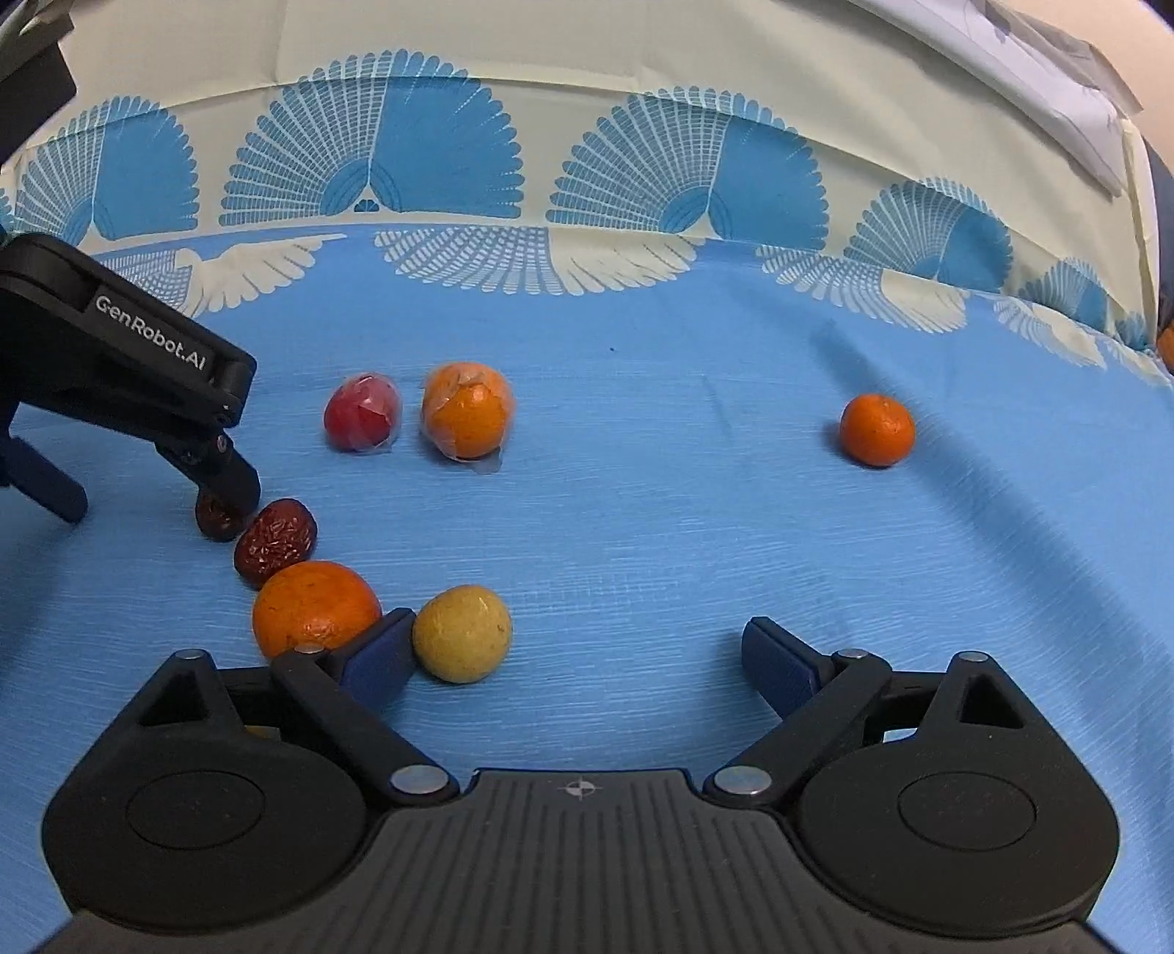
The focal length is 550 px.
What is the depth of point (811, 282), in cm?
40.3
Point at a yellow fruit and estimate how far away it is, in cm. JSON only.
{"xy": [463, 632], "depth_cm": 12.8}
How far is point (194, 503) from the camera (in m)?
0.175
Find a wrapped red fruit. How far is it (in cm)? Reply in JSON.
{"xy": [364, 412], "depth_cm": 20.1}
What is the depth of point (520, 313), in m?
0.311
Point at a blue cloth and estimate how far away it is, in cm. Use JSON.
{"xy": [661, 514], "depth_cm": 18.9}
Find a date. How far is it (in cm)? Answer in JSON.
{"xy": [217, 516], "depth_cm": 15.9}
